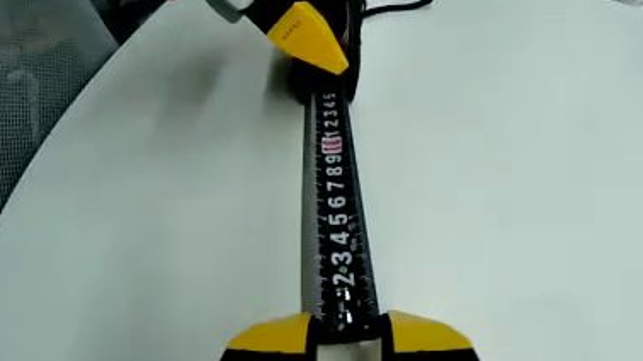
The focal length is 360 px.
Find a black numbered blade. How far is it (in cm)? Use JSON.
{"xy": [339, 285], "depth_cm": 12.6}
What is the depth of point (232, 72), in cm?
27.5
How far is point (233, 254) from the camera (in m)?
0.154
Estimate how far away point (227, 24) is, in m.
0.352
